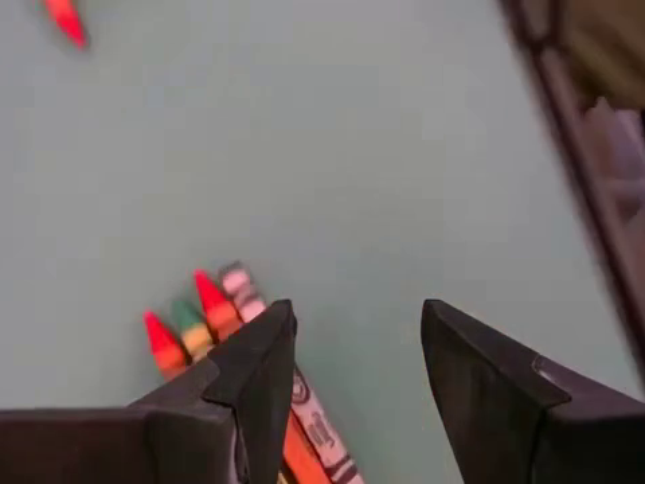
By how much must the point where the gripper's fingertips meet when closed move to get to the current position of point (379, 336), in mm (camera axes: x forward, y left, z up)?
(43, -11, -13)

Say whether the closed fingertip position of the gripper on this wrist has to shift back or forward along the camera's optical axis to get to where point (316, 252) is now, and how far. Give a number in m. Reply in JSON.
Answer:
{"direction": "forward", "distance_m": 0.048}

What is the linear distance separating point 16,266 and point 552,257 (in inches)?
7.60

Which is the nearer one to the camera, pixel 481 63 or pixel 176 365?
pixel 176 365

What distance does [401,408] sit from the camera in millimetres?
147

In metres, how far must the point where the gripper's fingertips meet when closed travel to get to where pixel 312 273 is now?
0.048

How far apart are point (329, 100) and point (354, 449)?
0.424 ft

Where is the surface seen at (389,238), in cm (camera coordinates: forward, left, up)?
(16.2, -2.5, 0.1)

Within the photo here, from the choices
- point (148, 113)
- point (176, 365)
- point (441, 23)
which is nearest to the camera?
point (176, 365)

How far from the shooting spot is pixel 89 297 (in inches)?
5.62

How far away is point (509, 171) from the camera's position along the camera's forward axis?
177mm

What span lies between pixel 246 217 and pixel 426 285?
0.230 ft

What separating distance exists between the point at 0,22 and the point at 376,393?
19.7 cm

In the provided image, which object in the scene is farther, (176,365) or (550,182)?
(550,182)

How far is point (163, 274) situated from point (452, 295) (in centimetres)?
10.3

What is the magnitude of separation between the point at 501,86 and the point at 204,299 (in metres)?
0.150

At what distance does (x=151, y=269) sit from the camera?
0.148 metres

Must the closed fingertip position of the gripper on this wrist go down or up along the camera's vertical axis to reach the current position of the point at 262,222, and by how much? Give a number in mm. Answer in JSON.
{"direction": "up", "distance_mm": 27}

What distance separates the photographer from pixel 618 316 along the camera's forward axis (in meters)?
0.167

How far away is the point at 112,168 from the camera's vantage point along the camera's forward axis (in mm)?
155

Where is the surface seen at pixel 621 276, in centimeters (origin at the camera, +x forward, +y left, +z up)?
(17.1, -11.8, -1.4)

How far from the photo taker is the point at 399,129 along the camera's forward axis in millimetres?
175

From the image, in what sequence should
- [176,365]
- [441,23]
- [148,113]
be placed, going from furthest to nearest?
[441,23]
[148,113]
[176,365]

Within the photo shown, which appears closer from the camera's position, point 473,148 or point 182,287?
point 182,287

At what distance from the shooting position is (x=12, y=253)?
143 millimetres

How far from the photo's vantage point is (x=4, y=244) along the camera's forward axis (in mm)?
144

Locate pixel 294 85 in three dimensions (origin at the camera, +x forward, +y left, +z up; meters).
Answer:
(0.174, 0.011, 0.063)
